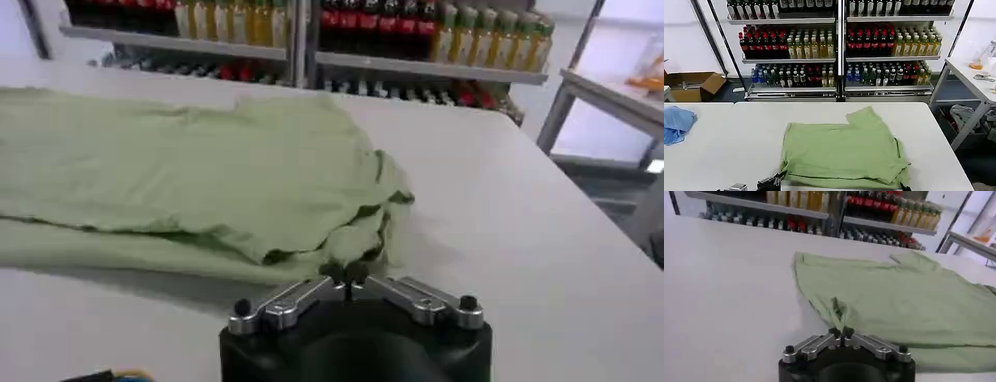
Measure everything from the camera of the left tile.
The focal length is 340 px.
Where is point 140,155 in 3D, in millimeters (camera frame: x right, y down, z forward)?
(-226, -49, 395)

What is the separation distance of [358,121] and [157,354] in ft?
1.473

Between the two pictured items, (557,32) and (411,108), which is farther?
(557,32)

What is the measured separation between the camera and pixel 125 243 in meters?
0.265

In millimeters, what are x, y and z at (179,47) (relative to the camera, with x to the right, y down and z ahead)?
(-604, -577, 1310)

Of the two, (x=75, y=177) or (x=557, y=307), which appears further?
(x=75, y=177)

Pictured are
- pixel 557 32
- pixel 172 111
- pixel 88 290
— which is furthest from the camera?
pixel 557 32

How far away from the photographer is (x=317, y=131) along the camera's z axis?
492mm

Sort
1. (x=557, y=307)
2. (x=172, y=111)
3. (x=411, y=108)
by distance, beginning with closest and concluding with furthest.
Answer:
(x=557, y=307) < (x=172, y=111) < (x=411, y=108)

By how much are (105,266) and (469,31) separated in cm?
136.6

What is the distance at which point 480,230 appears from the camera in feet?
1.129

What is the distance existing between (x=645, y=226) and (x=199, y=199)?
100.3 cm

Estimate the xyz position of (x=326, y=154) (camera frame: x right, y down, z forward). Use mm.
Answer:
(-12, -54, 431)

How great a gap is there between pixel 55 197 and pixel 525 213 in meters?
0.475

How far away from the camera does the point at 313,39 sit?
1268 millimetres

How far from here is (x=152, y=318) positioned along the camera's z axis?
0.225 m

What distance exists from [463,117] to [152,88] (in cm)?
56.5

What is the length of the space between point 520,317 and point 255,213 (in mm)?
232

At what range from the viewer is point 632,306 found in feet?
0.907

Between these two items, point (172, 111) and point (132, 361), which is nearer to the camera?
point (132, 361)

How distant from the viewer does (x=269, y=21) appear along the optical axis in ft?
4.211

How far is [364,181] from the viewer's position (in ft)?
1.246

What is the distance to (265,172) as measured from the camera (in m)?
0.381
